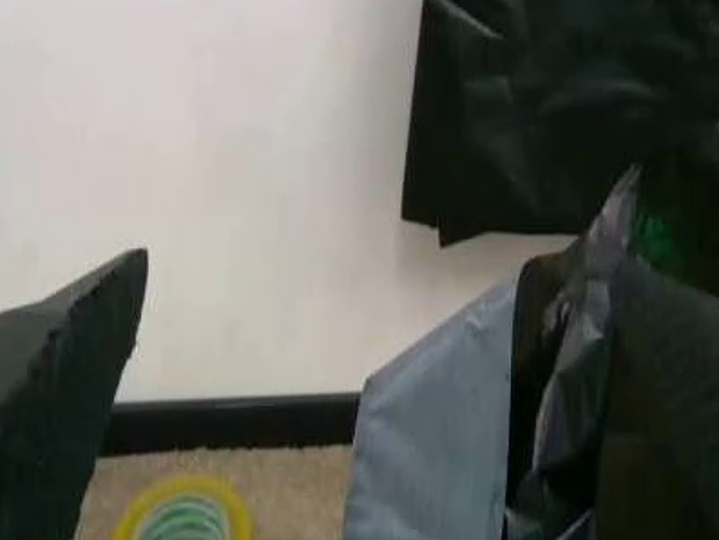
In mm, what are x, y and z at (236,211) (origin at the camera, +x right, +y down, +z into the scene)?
(-118, -43, 566)

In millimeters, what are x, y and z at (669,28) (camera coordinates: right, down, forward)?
(249, -146, 483)

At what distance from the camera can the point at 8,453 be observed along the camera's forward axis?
2.84 inches

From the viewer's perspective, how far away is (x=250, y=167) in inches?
21.73

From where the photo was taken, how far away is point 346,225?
58.7cm

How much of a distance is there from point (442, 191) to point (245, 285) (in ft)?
0.693

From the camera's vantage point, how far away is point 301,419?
0.657 m

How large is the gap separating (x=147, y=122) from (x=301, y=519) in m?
0.329

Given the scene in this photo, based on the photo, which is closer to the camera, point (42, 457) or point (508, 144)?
point (42, 457)

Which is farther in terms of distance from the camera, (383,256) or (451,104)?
(383,256)

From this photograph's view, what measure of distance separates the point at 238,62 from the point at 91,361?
0.454 m

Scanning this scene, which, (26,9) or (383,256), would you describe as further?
(383,256)

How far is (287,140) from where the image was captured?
54.8 cm

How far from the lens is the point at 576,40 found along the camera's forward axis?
48.7 centimetres

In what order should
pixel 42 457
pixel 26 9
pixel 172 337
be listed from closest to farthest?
pixel 42 457, pixel 26 9, pixel 172 337

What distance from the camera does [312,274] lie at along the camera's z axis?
60.0 centimetres

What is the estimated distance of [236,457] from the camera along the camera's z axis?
648mm

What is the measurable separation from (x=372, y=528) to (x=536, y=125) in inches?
14.43

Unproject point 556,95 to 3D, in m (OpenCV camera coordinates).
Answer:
(0.166, -0.110, 0.501)

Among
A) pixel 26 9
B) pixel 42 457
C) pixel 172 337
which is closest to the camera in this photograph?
pixel 42 457

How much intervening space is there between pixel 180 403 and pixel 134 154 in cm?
21.5

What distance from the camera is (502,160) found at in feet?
1.700

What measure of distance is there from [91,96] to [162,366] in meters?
0.221
